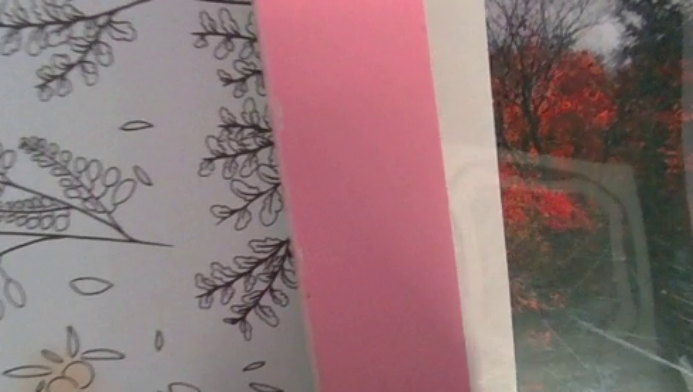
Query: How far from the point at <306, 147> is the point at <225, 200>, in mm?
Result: 24
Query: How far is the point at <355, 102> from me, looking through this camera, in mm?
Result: 82
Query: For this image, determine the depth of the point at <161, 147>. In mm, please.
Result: 98
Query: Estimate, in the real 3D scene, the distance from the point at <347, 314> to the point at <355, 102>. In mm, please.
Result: 29
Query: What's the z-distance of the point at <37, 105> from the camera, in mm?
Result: 95
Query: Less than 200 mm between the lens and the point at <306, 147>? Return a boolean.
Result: True
